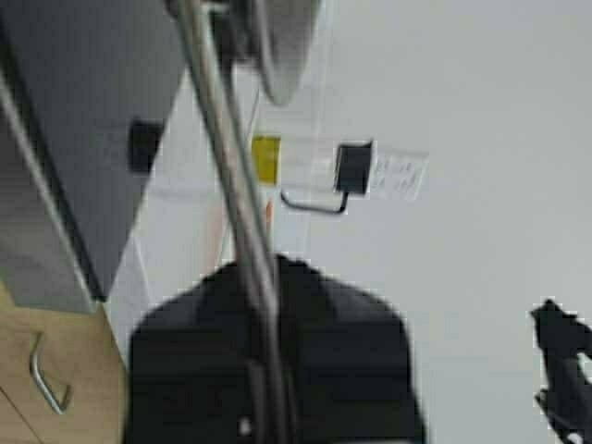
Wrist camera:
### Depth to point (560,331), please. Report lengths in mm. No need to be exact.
It's 362 millimeters away.

